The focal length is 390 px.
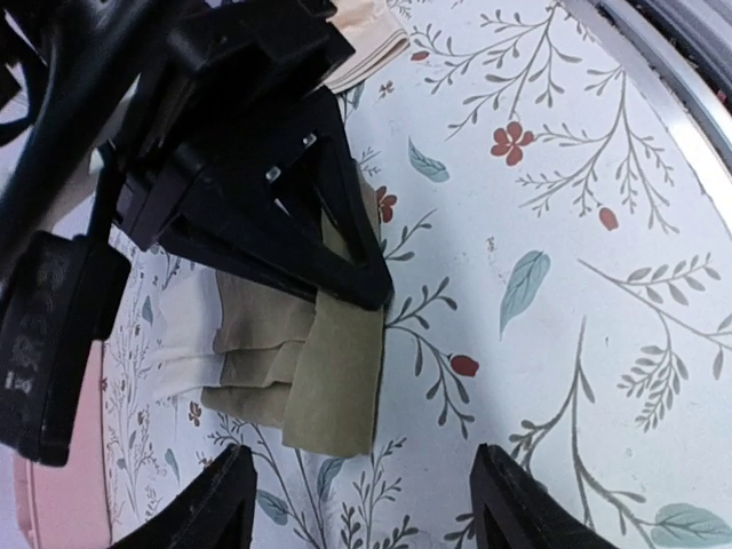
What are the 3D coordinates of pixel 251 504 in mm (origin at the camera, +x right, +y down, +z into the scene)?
(-31, 65, 91)

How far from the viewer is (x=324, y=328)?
0.136m

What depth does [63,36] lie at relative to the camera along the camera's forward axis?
7.4cm

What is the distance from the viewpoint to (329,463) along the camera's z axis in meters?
0.150

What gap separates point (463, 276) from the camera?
0.138 m

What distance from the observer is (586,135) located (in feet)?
0.395

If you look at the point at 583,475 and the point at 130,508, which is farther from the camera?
the point at 130,508

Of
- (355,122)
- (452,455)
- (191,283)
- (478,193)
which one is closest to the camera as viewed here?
(452,455)

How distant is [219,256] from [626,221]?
13.5cm

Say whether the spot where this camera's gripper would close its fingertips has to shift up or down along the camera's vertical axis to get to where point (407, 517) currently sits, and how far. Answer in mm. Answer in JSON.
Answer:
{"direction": "down", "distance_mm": 40}

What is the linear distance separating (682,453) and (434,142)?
15.0 cm

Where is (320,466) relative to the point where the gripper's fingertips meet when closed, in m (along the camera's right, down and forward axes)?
(-0.018, 0.033, 0.058)

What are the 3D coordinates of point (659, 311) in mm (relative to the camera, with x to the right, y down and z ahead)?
(89, 13, 94)

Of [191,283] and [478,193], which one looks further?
[191,283]

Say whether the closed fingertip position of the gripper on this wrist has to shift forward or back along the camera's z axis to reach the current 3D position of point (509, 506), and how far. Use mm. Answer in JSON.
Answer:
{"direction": "back", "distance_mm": 25}

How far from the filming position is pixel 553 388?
0.356 ft

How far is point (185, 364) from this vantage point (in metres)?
0.227

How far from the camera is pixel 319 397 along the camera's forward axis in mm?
130

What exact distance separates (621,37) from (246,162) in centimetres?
15.5

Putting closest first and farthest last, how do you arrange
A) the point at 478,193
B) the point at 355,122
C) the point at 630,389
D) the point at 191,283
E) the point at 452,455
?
the point at 630,389, the point at 452,455, the point at 478,193, the point at 355,122, the point at 191,283

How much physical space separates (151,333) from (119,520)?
7.58 inches

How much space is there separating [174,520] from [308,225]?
0.112 meters

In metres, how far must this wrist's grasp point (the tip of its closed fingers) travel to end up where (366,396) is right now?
0.046

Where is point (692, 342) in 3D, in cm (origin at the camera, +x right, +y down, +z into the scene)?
(9.7, 2.2, 8.5)

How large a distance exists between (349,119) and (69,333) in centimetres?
17.4

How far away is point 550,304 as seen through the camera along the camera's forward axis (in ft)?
0.380
